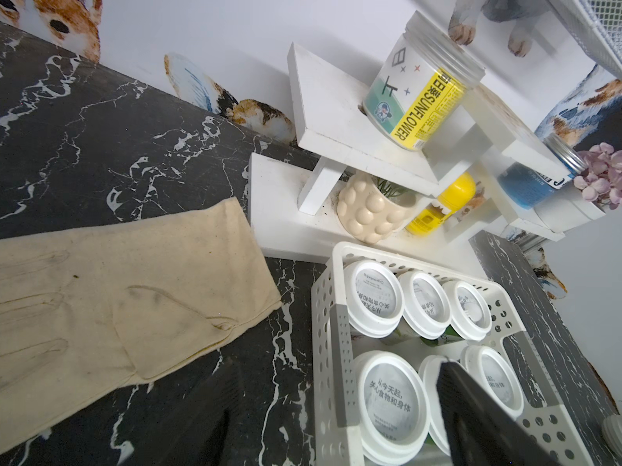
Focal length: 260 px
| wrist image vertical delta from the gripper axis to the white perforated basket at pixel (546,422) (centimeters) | down 26.3 |
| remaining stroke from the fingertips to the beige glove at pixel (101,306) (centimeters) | 8.4 |
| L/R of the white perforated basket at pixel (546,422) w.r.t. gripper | right |
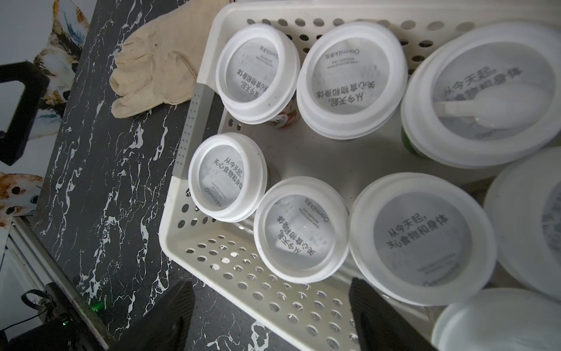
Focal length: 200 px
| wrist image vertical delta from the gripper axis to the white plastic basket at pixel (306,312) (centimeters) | down 7.1 |
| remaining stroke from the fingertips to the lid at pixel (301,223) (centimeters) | 5.1 |
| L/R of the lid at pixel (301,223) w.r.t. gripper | right |
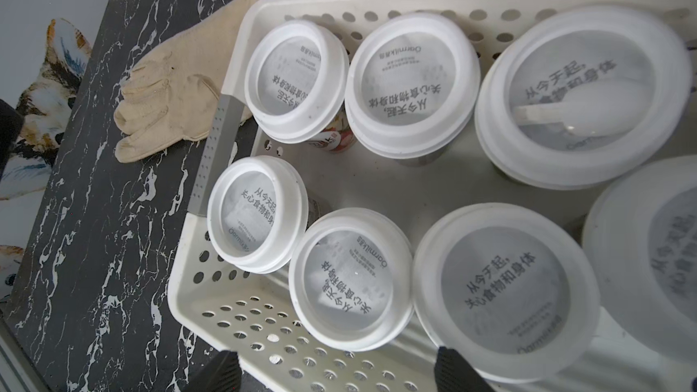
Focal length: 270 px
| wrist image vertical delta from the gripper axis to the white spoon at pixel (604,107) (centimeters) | up 7.1 |
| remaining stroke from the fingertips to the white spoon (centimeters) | 5.8 |
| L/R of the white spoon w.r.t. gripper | right |
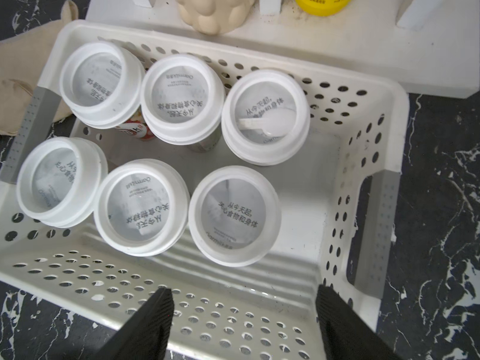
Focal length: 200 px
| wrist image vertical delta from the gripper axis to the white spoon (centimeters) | up 5.6 |
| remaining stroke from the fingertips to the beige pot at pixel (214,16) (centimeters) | 20.7 |
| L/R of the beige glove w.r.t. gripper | left |
